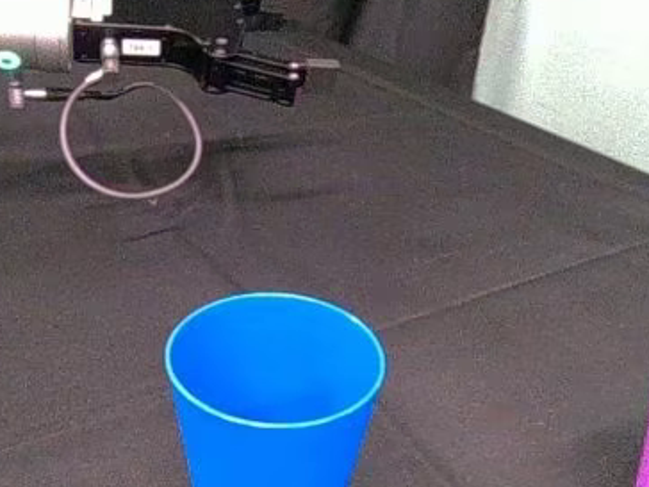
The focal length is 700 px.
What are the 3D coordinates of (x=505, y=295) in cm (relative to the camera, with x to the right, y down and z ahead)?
(9.7, 2.9, 39.7)

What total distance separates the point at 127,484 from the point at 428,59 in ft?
2.57

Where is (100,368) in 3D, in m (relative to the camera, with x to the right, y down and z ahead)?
(-0.104, 0.058, 0.314)

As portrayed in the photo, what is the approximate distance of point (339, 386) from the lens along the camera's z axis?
22.8 cm

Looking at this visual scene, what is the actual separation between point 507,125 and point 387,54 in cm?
35.2

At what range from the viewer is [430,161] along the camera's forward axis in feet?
1.84

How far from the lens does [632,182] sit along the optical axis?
0.55 metres

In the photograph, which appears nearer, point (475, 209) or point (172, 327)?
point (172, 327)

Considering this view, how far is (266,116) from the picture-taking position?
0.63 meters

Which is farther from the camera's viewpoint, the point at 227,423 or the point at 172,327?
the point at 172,327

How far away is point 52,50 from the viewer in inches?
14.85

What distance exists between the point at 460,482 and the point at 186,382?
0.409 ft

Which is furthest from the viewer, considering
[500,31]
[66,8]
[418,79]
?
[500,31]

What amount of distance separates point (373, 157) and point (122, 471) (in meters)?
0.35

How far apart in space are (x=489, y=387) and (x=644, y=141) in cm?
63.7

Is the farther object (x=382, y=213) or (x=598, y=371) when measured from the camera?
(x=382, y=213)

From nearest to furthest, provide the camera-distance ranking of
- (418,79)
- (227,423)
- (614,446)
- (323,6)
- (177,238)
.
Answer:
(227,423), (614,446), (177,238), (418,79), (323,6)

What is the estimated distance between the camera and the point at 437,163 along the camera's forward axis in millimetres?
557

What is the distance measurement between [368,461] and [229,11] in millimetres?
266

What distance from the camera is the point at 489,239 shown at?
1.485 ft

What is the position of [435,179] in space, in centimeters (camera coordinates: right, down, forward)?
(7.9, -4.6, 53.0)

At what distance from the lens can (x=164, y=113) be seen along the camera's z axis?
2.035ft

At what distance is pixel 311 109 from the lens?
64.8 cm
